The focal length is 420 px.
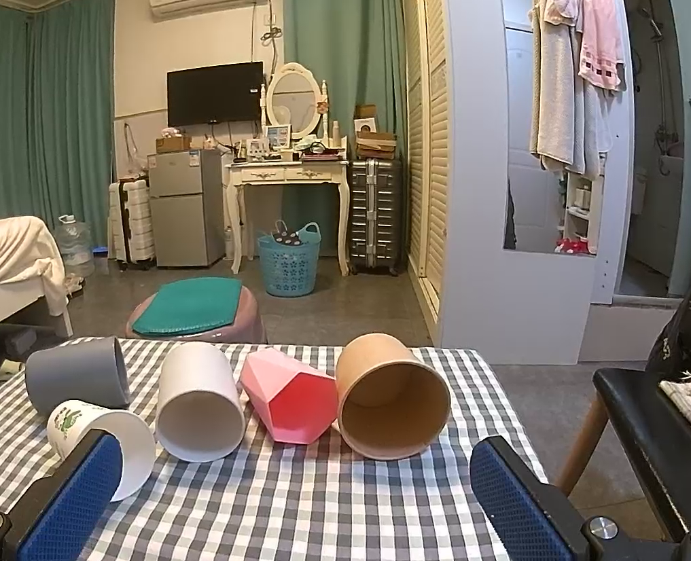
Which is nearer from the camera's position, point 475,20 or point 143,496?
point 143,496

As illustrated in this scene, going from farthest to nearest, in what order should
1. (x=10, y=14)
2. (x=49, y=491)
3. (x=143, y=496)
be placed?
(x=10, y=14) > (x=143, y=496) > (x=49, y=491)

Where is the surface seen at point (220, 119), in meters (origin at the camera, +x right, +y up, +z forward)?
(-0.858, 1.164, 2.733)

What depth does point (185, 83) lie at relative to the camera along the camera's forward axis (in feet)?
8.677

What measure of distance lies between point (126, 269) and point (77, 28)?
7.448 ft

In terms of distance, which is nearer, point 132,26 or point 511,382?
point 511,382

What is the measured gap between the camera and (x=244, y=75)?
2628 mm

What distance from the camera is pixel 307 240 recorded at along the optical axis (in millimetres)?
2221

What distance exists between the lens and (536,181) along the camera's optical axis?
1326mm

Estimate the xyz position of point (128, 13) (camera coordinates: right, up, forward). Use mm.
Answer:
(-1651, 2214, 2533)

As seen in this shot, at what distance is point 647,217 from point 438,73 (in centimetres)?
171.2

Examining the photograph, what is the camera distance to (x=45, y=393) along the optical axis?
313 mm

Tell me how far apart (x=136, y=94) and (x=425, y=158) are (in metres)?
2.284

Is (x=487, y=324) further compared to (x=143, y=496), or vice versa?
(x=487, y=324)

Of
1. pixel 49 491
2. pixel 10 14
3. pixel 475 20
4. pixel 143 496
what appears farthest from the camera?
pixel 10 14

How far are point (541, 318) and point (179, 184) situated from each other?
2.269 metres

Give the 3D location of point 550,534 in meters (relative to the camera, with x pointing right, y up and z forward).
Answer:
(0.043, -0.049, 0.065)

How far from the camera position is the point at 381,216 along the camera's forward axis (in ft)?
8.191

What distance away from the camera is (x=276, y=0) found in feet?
8.203

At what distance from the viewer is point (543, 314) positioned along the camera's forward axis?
56.76 inches

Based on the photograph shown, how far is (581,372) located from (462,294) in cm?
60.9

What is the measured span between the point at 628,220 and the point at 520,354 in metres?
0.688

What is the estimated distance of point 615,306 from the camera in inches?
56.27
